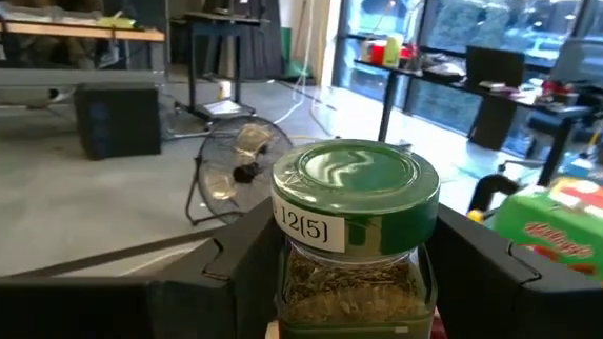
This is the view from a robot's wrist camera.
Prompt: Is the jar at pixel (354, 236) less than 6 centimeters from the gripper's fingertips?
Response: Yep.

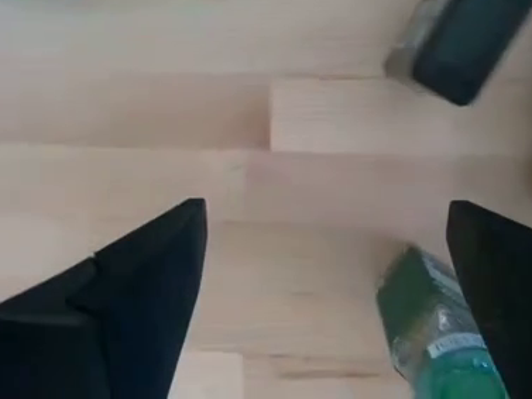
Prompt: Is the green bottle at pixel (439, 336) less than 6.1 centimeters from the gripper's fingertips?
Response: Nope.

